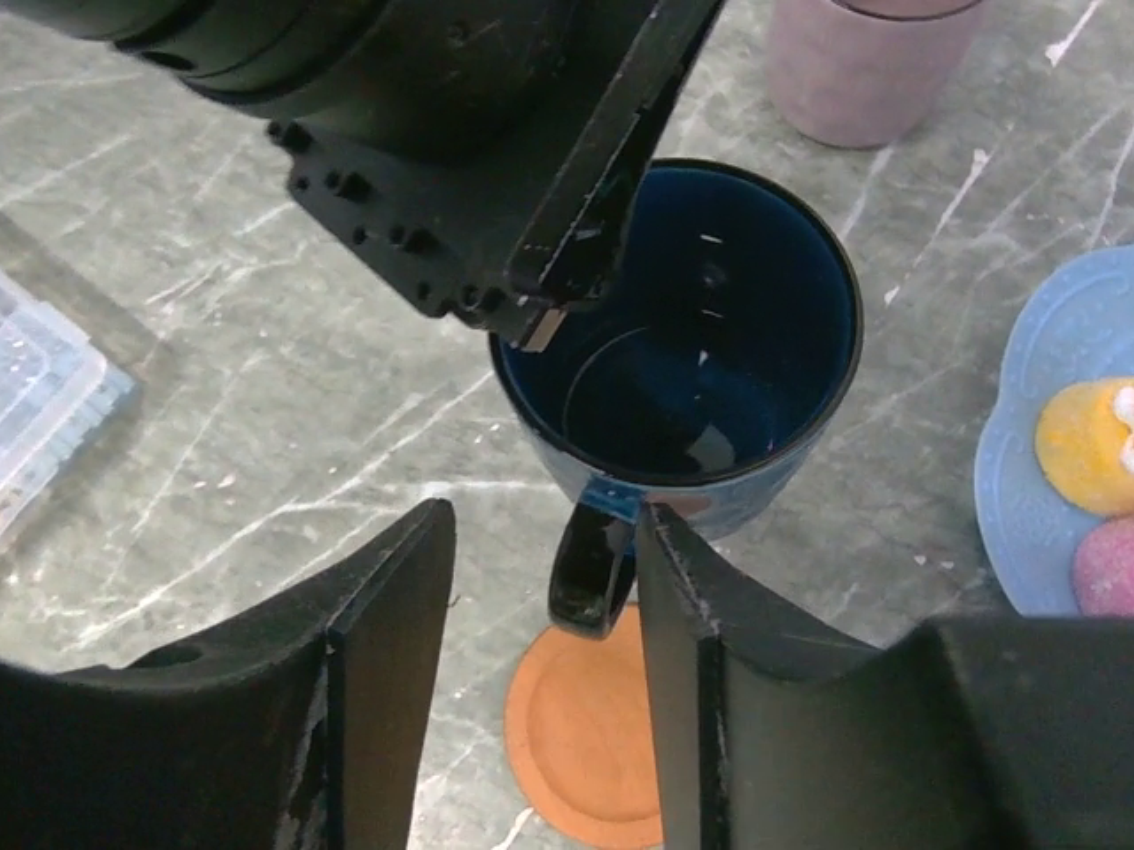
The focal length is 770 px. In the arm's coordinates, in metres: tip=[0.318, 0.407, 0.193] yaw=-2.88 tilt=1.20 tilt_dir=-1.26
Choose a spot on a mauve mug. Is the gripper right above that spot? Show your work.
Mauve mug: at (865, 66)
Where the gripper would land: (566, 545)
Offset right in the picture ≈ 0.109 m
Offset up in the picture ≈ 0.202 m
Picture right, in the arm's axes = (cos(yaw), sin(yaw)) = (cos(-2.88), sin(-2.88)) = (-0.966, -0.259)
Picture up, in the arm's axes = (-sin(yaw), cos(yaw)) = (0.259, -0.966)
Move = offset right * picture right + offset up * picture up = 0.109 * (-0.966, -0.259) + 0.202 * (0.259, -0.966) = (-0.053, -0.223) m
Goal = tip + move = (0.318, 0.407) + (-0.053, -0.223) = (0.265, 0.184) m
Distance to move = sqrt((-0.053)^2 + (-0.223)^2) = 0.229 m
Lined up (within 0.02 m)? 0.229 >= 0.02, so no
